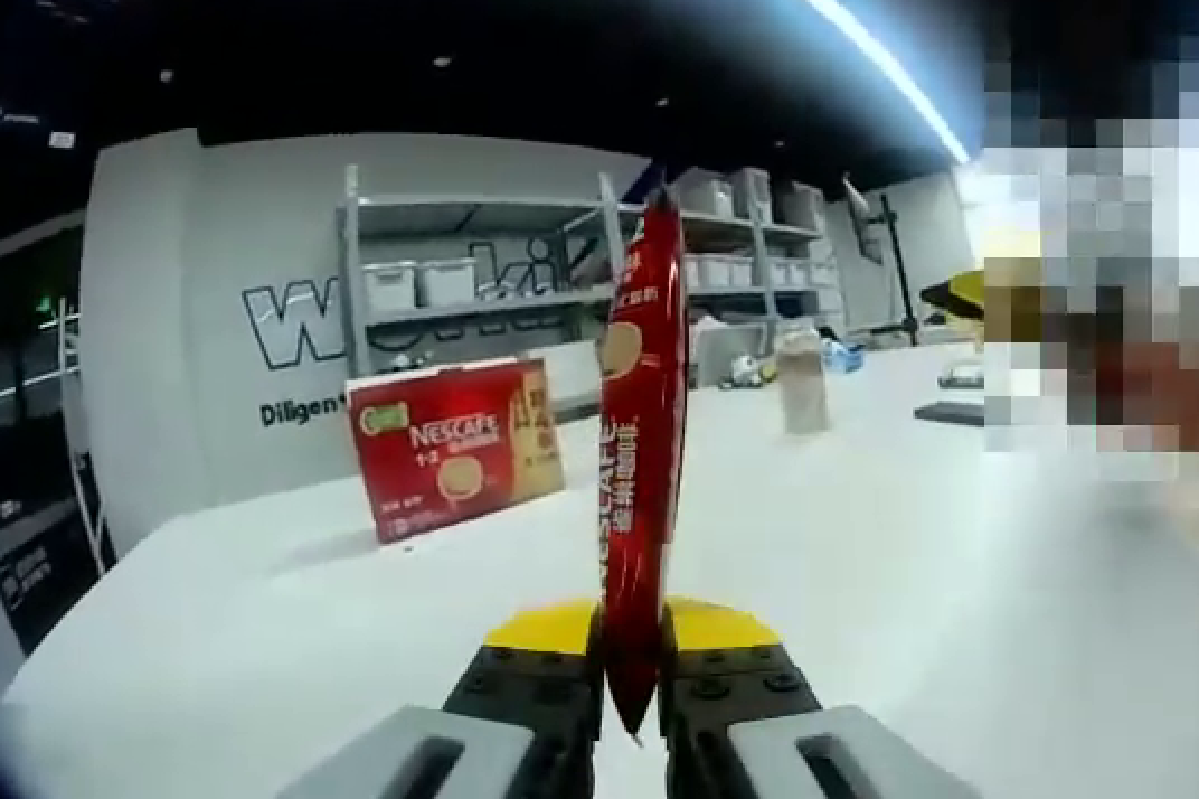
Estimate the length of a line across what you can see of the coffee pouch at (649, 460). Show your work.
Real span: about 1.8 cm
Edges: (601, 459), (681, 462)
Apparent span = sqrt((681 - 601)^2 + (462 - 459)^2) = 80 px
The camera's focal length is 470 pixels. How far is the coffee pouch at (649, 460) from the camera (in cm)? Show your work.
Depth = focal length * real span / apparent span = 470 * 1.8 / 80 = 10.6 cm
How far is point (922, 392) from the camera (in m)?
0.801
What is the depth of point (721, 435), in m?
0.798
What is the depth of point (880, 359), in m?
1.550
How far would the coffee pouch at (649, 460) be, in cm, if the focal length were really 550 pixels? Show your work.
Depth = focal length * real span / apparent span = 550 * 1.8 / 80 = 12.4 cm
